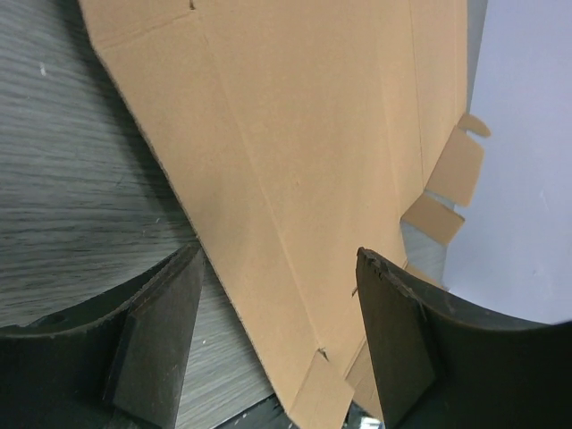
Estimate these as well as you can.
(1) What is the depth value of pixel (84, 87), in cm? Return JSON.
Solution: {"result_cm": 13}
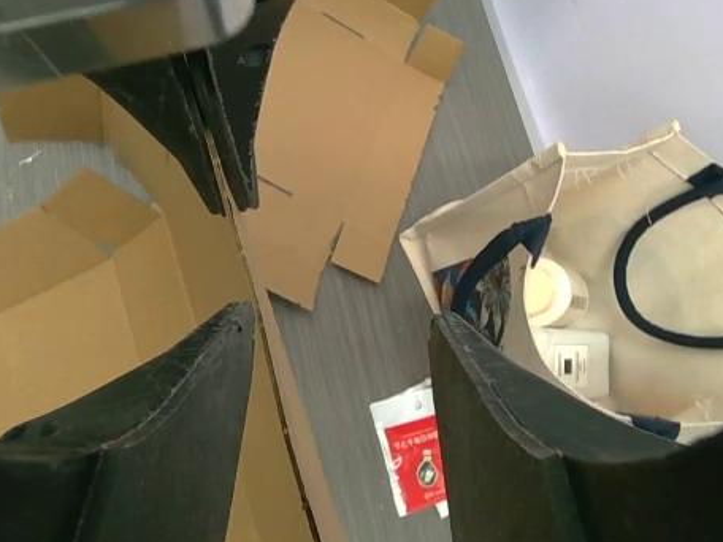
(2) What is the depth value of pixel (544, 81), in cm? Return JSON.
Solution: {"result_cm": 84}
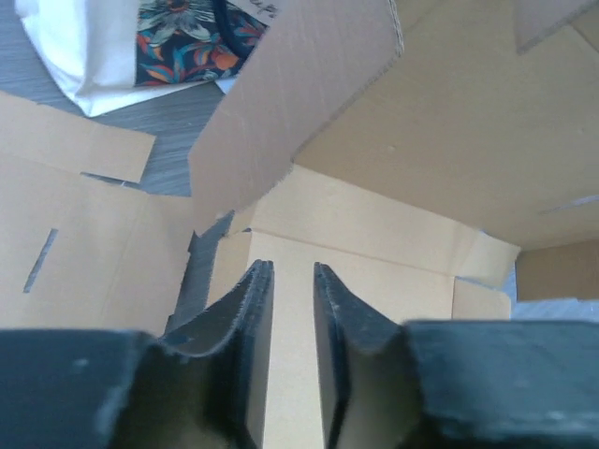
(3) What is the depth value of pixel (153, 33), in cm? Return JSON.
Solution: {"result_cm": 34}
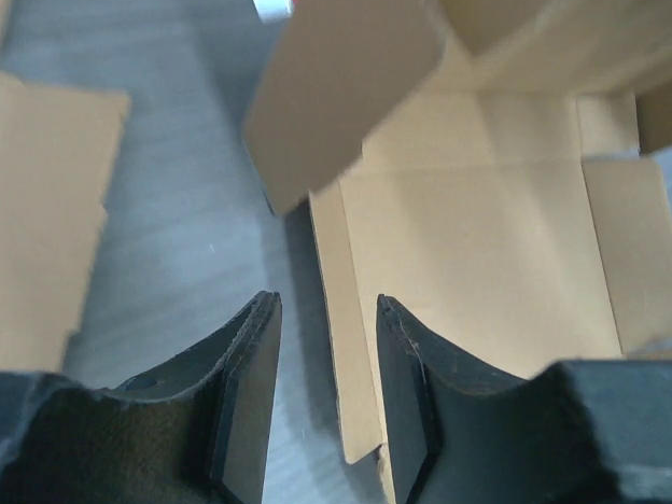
(4) What is the depth value of pixel (107, 192), in cm? Return JSON.
Solution: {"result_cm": 23}
